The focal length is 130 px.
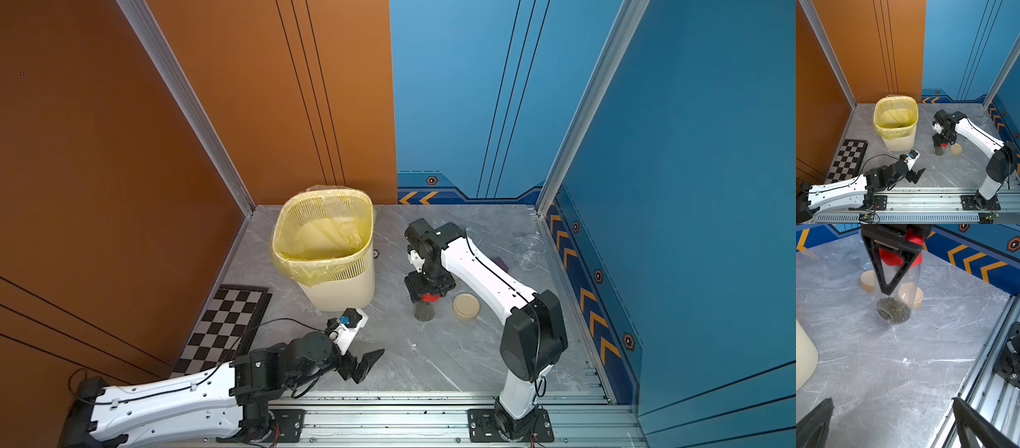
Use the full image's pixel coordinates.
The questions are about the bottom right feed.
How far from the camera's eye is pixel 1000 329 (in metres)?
0.410

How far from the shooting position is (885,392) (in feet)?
0.816

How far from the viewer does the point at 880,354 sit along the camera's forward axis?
287 millimetres

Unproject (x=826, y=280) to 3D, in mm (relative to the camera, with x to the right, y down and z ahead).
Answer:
(-268, -173, 382)

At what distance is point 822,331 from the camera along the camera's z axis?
0.941 ft

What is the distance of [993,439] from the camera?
0.064 meters

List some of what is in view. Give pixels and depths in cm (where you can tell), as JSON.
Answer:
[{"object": "tea leaves", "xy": [894, 312], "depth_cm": 23.9}, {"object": "red-lidded jar", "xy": [912, 276]}]

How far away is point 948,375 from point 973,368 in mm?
71

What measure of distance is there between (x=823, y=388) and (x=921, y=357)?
0.708ft

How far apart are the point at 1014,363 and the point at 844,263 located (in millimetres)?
597

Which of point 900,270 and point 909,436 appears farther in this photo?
point 909,436

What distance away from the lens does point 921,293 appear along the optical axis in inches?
15.57

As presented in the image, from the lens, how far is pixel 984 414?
269 millimetres

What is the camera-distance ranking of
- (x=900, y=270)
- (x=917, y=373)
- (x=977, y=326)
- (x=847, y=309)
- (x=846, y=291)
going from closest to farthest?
1. (x=900, y=270)
2. (x=917, y=373)
3. (x=847, y=309)
4. (x=846, y=291)
5. (x=977, y=326)

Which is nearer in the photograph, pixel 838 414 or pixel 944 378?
pixel 838 414

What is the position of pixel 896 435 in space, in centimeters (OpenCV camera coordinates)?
(-2.1, 16.1, 21.8)

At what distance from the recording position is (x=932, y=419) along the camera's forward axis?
0.243m

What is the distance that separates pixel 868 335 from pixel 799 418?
0.636 feet
